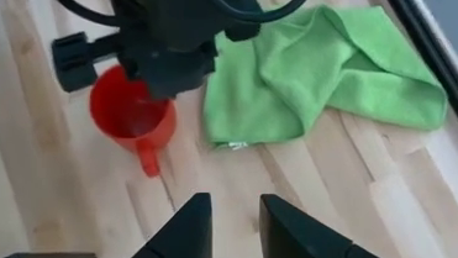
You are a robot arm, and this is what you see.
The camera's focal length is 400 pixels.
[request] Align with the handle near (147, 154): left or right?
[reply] left
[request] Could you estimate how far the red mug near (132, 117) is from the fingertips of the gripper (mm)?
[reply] 373
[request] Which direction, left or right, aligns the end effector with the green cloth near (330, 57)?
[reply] right
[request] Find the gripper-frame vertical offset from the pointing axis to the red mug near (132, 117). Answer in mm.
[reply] 81 down
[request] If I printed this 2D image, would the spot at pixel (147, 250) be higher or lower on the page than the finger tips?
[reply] lower
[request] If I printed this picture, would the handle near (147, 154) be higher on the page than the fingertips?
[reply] yes
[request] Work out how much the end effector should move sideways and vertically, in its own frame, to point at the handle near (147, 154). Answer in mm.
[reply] 79 left; 118 down
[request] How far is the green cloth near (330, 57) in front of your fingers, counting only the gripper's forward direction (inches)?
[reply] 15.4
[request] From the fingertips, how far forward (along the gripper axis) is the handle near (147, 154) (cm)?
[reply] 32.8
